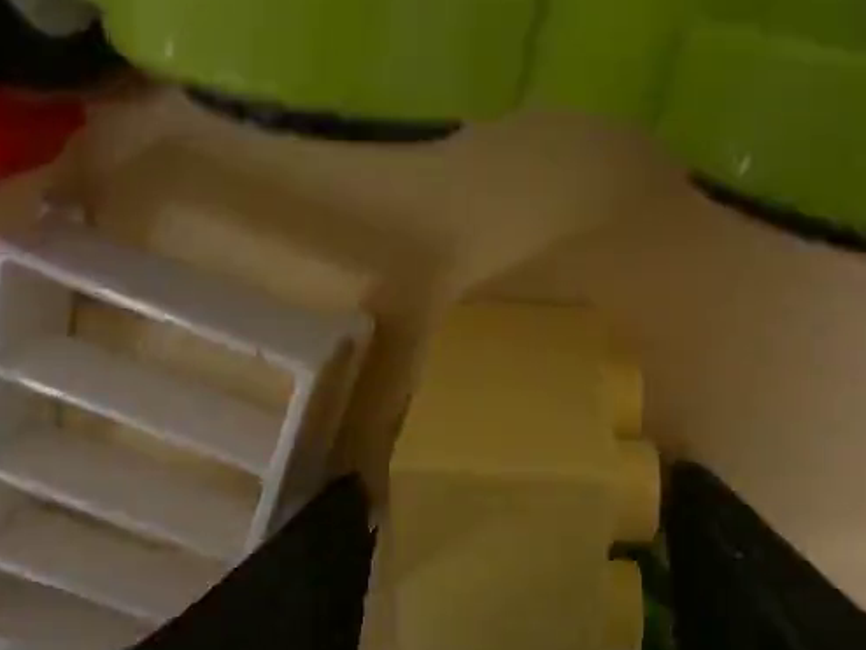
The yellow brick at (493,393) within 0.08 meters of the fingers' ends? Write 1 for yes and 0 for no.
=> 1
